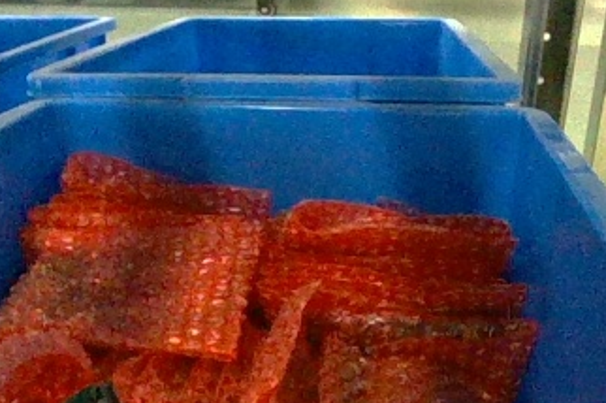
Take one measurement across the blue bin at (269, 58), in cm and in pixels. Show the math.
Real size ≈ 34.7 cm
Opposite edges: (76, 57), (501, 61)
Size in the image = √((501 - 76)² + (61 - 57)²) = 425 px
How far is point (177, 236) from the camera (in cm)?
44.3
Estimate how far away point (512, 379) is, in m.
0.423
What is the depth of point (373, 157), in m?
0.521
